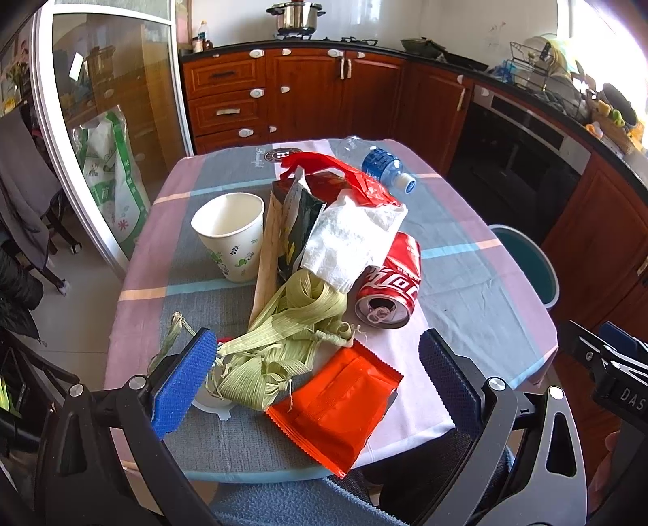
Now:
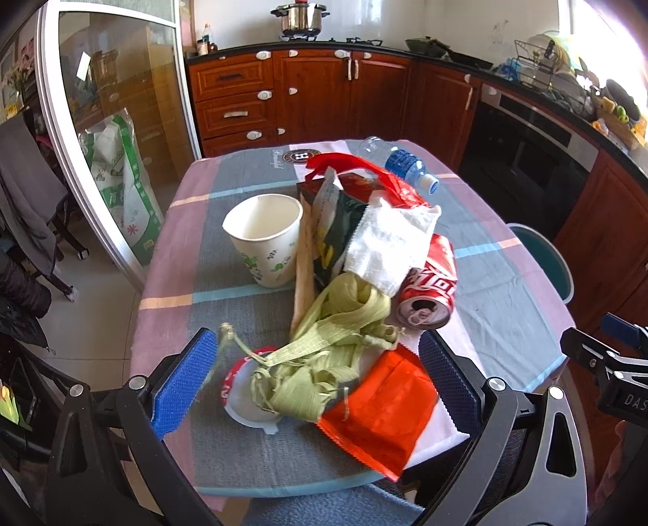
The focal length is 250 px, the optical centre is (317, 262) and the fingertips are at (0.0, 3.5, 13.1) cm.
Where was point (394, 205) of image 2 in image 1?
[359, 203]
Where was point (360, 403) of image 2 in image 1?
[309, 397]
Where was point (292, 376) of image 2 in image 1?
[241, 366]
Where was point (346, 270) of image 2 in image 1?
[302, 266]
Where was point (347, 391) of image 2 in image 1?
[291, 384]
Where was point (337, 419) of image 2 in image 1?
[285, 411]
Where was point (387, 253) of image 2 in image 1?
[343, 250]
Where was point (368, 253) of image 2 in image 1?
[323, 250]
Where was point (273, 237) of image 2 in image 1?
[234, 234]
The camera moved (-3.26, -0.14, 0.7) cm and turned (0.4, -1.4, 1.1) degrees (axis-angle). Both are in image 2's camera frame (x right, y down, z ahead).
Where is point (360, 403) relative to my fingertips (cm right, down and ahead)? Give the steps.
In image 1: (309, 397)
Lens distortion: too large to triangulate
Depth ≈ 16.9 cm
Right of the camera ≈ 3.3 cm
Down from the camera ≈ 10.9 cm
From the fingertips = (right, down, depth) - fingertips = (3.3, 10.9, 16.9) - (0.0, 3.5, 13.1) = (3.3, 7.4, 3.8) cm
Between the fingers? no
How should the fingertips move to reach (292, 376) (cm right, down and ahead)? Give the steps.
In image 1: (241, 366)
Lens distortion: too large to triangulate
Depth ≈ 15.8 cm
Right of the camera ≈ -1.7 cm
Down from the camera ≈ 7.8 cm
From the fingertips = (right, down, depth) - fingertips = (-1.7, 7.8, 15.8) - (0.0, 3.5, 13.1) = (-1.7, 4.3, 2.7) cm
Between the fingers? no
